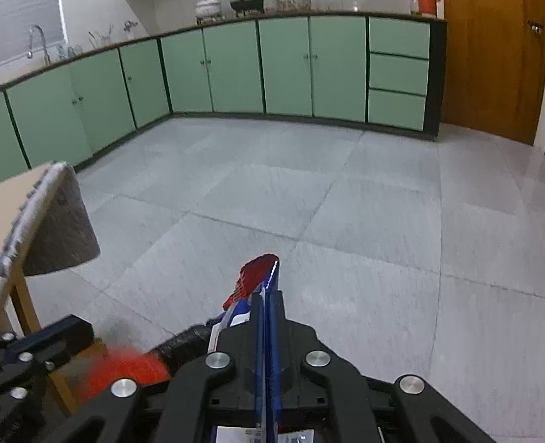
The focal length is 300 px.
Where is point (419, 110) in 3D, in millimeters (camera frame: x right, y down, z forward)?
(886, -665, 1584)

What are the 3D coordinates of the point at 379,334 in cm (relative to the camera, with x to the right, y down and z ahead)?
(27.1, 28.4, 69.1)

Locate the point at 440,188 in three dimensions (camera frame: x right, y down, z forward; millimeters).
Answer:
(767, -152, 1225)

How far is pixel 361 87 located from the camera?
1667mm

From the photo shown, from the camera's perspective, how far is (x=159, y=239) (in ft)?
3.513

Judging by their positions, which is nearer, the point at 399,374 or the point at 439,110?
the point at 399,374

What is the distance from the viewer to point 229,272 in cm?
91.1

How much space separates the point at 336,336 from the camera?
2.307 ft

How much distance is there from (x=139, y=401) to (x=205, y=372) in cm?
2.0

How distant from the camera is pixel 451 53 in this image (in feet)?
5.512

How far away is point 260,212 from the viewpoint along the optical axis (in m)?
1.160

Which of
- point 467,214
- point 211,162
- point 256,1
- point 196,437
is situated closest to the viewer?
point 196,437

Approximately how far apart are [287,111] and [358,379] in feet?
6.831

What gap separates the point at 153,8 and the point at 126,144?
1.682 meters

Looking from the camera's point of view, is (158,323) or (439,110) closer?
(158,323)

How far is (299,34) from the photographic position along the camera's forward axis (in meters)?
1.628

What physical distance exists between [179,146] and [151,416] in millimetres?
1921

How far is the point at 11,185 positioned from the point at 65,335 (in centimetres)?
49.4

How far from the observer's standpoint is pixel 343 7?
1.814m

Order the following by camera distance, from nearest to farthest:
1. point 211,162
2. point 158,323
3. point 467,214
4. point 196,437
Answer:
point 196,437 < point 158,323 < point 467,214 < point 211,162

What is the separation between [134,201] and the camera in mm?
1319

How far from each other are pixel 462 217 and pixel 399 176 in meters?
0.380

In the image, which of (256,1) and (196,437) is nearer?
(196,437)
